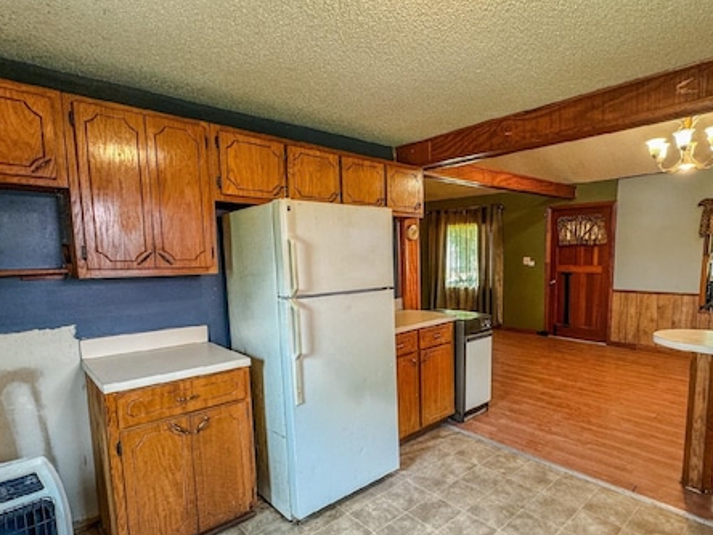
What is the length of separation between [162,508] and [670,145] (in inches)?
220

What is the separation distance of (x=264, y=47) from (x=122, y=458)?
76.2 inches

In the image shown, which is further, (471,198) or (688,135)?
(471,198)

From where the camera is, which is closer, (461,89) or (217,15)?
(217,15)

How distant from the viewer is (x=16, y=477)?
1968 millimetres

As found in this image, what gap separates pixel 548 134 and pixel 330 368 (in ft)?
6.42

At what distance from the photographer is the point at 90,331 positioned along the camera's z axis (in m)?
2.43

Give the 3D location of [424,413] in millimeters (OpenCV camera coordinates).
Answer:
(553, 1153, 3174)

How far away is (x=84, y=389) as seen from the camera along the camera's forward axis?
2.39 metres

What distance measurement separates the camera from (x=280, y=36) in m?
1.92

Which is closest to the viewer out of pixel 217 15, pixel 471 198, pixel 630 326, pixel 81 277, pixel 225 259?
pixel 217 15

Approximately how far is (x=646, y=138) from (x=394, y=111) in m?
3.14

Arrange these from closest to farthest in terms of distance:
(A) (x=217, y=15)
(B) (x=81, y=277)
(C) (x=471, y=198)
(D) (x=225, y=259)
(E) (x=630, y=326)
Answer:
(A) (x=217, y=15) < (B) (x=81, y=277) < (D) (x=225, y=259) < (E) (x=630, y=326) < (C) (x=471, y=198)

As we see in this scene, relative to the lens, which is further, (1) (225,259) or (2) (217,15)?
(1) (225,259)

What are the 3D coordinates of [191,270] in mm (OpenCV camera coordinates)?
(-867, 31, 2453)

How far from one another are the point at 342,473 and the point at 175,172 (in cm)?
189

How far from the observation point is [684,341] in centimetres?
200

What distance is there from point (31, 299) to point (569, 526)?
9.76 feet

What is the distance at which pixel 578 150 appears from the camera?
4.78 m

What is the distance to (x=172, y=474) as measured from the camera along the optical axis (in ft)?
6.87

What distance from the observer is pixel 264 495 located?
2.54 metres

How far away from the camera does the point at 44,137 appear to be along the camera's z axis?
2.09 metres

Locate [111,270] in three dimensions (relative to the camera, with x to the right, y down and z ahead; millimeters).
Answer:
(-1162, 30, 2249)
